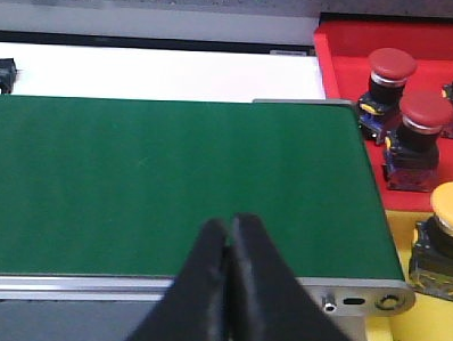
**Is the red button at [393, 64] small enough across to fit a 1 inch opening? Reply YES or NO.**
NO.

